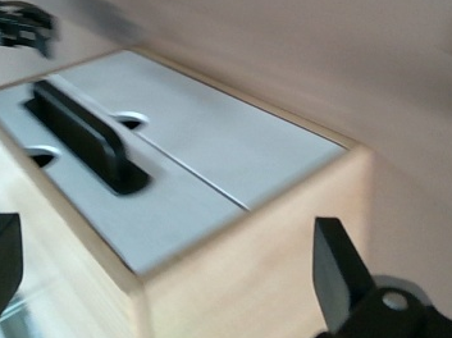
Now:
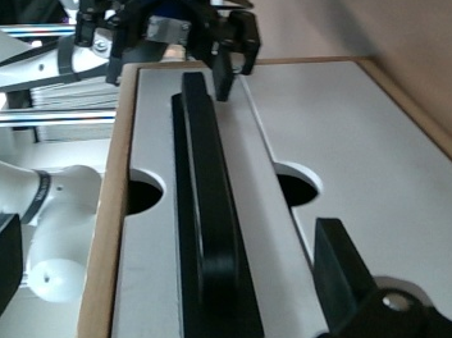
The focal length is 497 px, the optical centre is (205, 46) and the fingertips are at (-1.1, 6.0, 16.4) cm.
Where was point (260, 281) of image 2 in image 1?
[137, 161]
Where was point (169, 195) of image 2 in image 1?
[62, 151]
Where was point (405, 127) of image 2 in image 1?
[173, 75]
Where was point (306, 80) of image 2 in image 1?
[103, 68]
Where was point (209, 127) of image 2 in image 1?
[71, 101]
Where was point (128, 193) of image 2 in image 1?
[33, 160]
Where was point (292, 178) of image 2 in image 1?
[125, 122]
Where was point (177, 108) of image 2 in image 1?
[34, 107]
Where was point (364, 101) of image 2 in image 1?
[143, 69]
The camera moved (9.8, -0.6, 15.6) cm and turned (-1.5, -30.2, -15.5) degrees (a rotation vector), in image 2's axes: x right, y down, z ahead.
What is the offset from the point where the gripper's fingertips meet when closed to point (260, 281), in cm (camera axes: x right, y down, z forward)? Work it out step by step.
Match in image 1: (137, 161)
Lens distortion: small
With the camera's turn undone = (137, 161) rotated by (1.5, 30.2, 15.5) degrees = (377, 167)
Parallax in x = 377 - 260 = 117 px
Pixels from centre = 377 - 205 = 172 px
Depth = (focal length × move right - pixels from centre × move ahead) / parallax = (497 × 9.8 - 172 × 15.6) / 117 = (4870.6 - 2683.2) / 117 = 2187.4 / 117 = 18.7 cm
Right of the camera = (x - centre x) × depth / focal length = (260 - 205) × 18.7 / 497 = 2.1 cm
Down from the camera = (y - centre y) × depth / focal length = (281 - 46) × 18.7 / 497 = 8.8 cm
From the fingertips = (right, down, depth) - fingertips = (2.1, 8.8, 18.7) - (-1.1, 6.0, 16.4) = (3.2, 2.8, 2.3) cm
Between the fingers? no
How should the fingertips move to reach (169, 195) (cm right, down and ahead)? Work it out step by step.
Match in image 1: (62, 151)
Lens distortion: small
With the camera's turn undone = (62, 151) rotated by (1.5, 30.2, 15.5) degrees = (306, 130)
Parallax in x = 306 - 169 = 137 px
Pixels from centre = 306 - 205 = 101 px
Depth = (focal length × move right - pixels from centre × move ahead) / parallax = (497 × 9.8 - 101 × 15.6) / 137 = (4870.6 - 1575.6) / 137 = 3295 / 137 = 24.1 cm
Right of the camera = (x - centre x) × depth / focal length = (169 - 205) × 24.1 / 497 = -1.7 cm
Down from the camera = (y - centre y) × depth / focal length = (195 - 46) × 24.1 / 497 = 7.2 cm
From the fingertips = (right, down, depth) - fingertips = (-1.7, 7.2, 24.1) - (-1.1, 6.0, 16.4) = (-0.6, 1.2, 7.7) cm
Between the fingers? no
